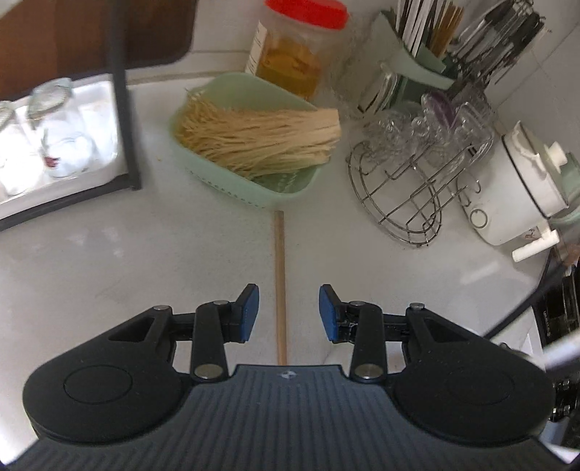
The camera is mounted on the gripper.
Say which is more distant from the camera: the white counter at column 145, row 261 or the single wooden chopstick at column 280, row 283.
The single wooden chopstick
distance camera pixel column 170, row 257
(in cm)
Roughly 22.1 cm
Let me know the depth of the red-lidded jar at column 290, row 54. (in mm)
Roughly 254 mm
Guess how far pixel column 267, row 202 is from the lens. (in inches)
Roughly 9.2 in
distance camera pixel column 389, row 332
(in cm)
Roughly 9.3 cm
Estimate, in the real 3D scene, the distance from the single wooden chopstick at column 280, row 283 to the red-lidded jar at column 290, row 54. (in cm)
Roughly 24.1 cm
